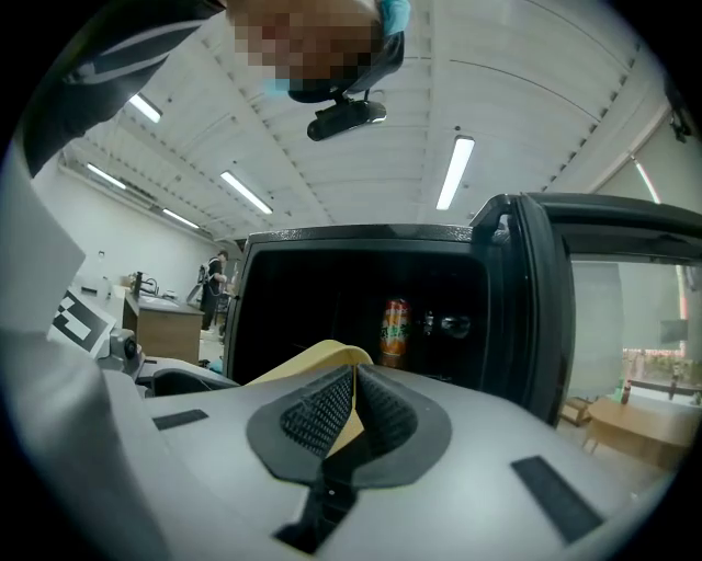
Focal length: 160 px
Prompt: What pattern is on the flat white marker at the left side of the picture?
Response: Black and white squares

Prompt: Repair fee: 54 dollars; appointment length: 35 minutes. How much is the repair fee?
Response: 54 dollars

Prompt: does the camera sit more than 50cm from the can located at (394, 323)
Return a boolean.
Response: false

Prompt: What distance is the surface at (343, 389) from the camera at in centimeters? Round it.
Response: Somewhere near 9cm.

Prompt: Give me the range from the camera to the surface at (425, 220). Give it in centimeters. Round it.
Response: 366cm.

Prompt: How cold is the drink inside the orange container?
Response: Can't tell from the photo

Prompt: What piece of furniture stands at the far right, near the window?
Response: Table

